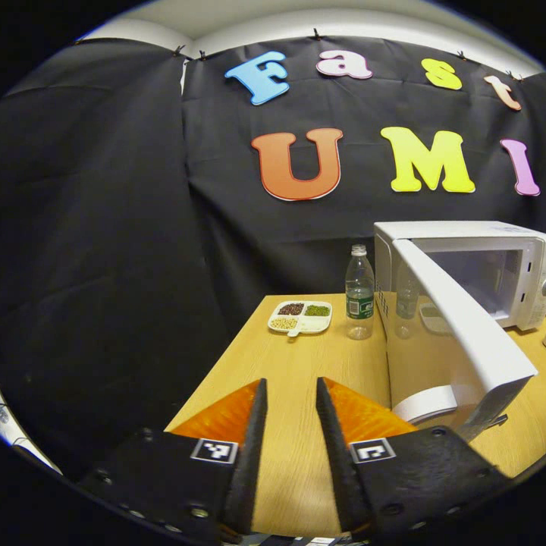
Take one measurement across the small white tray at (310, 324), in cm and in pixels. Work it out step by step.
Physical size ≈ 14.8 cm
Edges: (269, 318), (331, 318)
Size in pixels = 331 - 269 = 62 px
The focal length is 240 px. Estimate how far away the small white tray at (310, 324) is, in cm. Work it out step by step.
Distance = focal length * physical size / size in pixels = 240 * 14.8 / 62 = 57.3 cm
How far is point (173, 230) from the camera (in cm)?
66.4
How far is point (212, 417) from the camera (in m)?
0.09
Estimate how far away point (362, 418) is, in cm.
8.7
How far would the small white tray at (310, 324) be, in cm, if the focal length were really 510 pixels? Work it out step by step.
Distance = focal length * physical size / size in pixels = 510 * 14.8 / 62 = 121.7 cm
